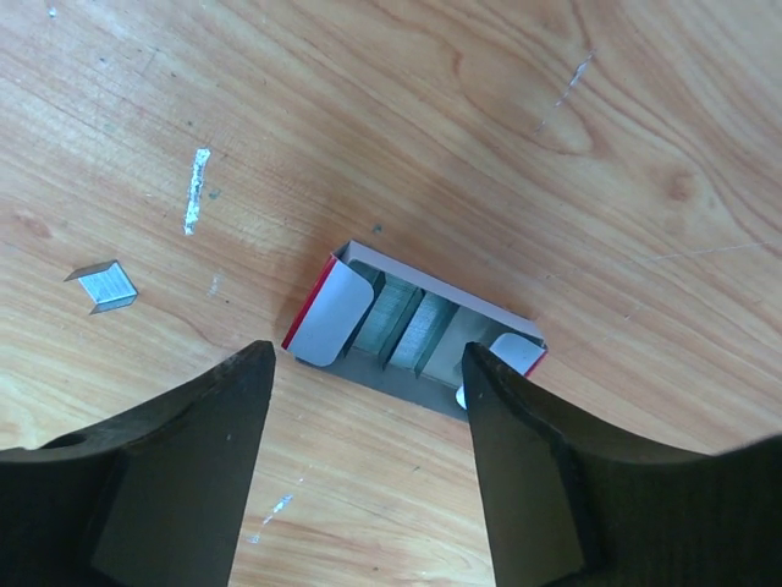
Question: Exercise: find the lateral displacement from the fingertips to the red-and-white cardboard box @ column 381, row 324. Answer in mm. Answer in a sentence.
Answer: To line the gripper up with the red-and-white cardboard box, it needs to move 5mm to the right.

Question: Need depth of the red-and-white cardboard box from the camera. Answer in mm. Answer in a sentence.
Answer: The distance between the lens and the red-and-white cardboard box is 151mm.

